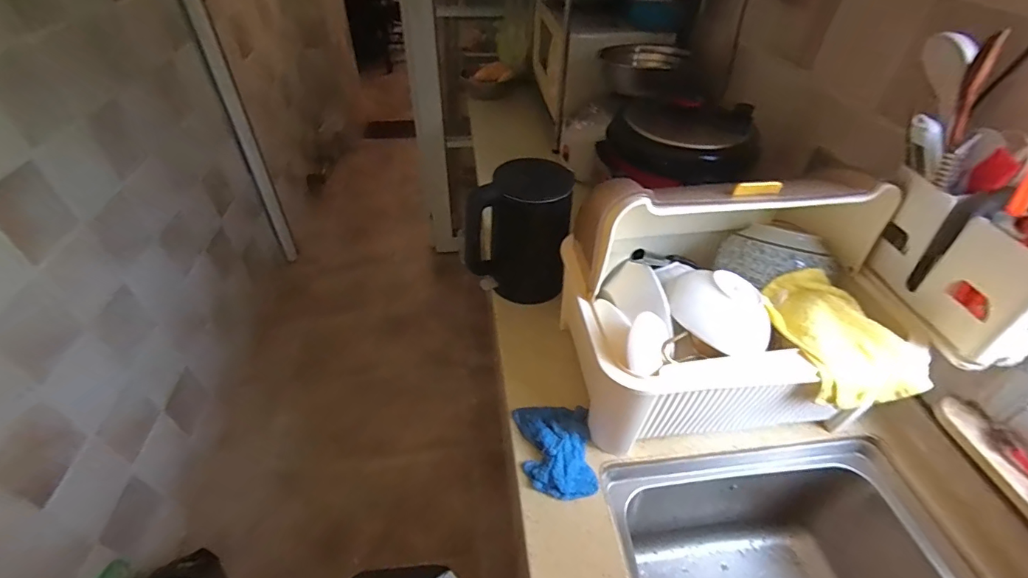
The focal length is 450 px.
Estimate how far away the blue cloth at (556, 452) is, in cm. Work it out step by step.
Edges: (558, 406), (558, 500)
Actual size: about 12.9 cm
Size in pixels = 500 - 406 = 94 px
Depth = focal length * actual size / size in pixels = 450 * 12.9 / 94 = 61.8 cm
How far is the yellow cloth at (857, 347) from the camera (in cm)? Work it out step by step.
Edges: (772, 280), (922, 393)
Actual size: about 24.4 cm
Size in pixels = sqrt((922 - 772)^2 + (393 - 280)^2) = 188 px
Depth = focal length * actual size / size in pixels = 450 * 24.4 / 188 = 58.4 cm
